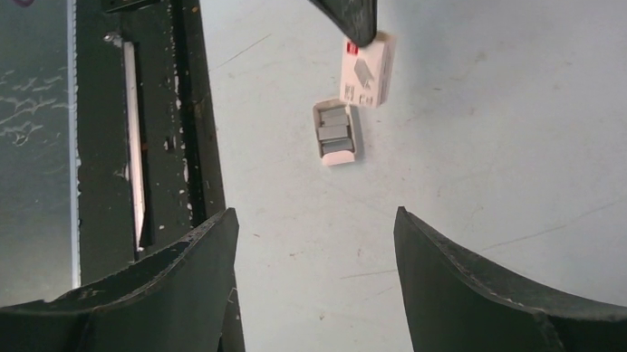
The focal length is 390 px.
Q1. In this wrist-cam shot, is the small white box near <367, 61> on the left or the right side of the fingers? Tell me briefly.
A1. I'd say right.

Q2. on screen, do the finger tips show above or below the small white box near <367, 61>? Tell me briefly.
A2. In the 2D image, the finger tips are below the small white box near <367, 61>.

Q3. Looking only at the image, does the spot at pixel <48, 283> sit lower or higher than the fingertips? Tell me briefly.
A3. The spot at pixel <48, 283> is lower in the image.

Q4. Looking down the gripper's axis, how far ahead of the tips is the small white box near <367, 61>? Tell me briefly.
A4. 14.5 centimeters forward.

